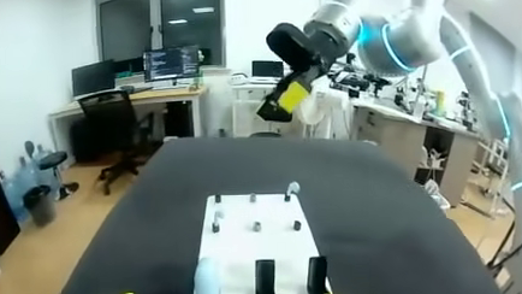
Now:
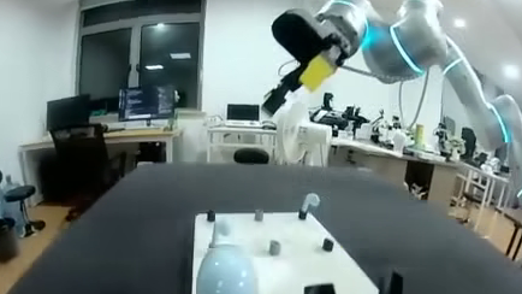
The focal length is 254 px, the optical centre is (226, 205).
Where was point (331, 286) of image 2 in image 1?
[272, 261]
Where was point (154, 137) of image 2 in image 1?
[180, 97]
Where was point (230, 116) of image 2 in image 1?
[254, 72]
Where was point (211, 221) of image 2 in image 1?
[217, 202]
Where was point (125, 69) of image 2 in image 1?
[147, 30]
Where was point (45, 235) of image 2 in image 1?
[79, 196]
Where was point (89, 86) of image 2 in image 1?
[112, 48]
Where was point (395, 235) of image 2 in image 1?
[363, 218]
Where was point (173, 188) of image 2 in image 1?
[194, 167]
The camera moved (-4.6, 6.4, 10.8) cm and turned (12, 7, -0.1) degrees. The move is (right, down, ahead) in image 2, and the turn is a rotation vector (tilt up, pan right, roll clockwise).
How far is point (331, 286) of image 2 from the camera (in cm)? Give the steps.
Match in image 1: (272, 261)
Lens distortion: too large to triangulate
Depth: about 13.8 cm
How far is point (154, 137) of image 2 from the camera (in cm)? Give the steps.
Match in image 1: (180, 97)
Lens distortion: too large to triangulate
Depth: about 194.5 cm
